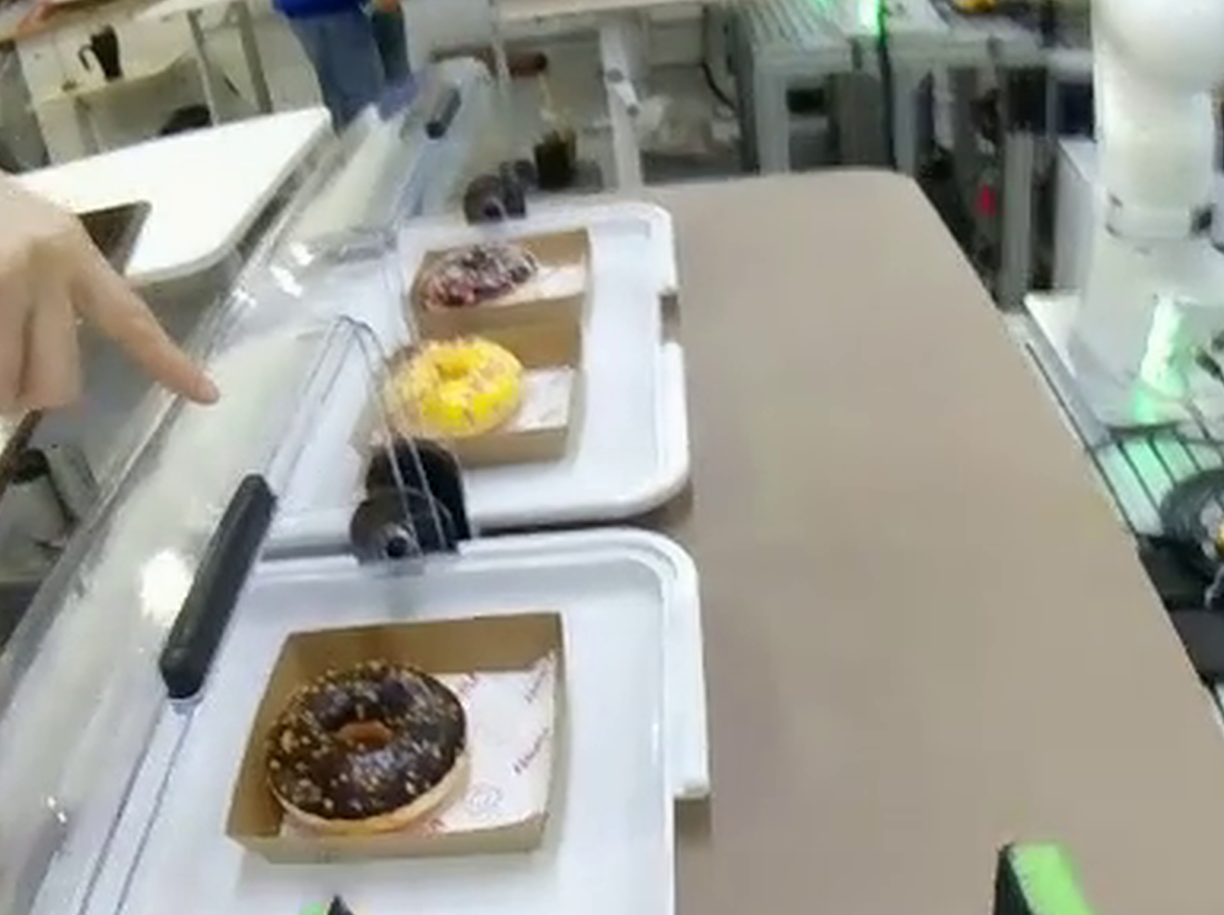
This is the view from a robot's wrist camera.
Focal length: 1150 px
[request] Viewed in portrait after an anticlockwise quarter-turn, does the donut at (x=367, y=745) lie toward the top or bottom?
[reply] Bottom
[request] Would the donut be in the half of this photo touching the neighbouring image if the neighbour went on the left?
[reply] Yes
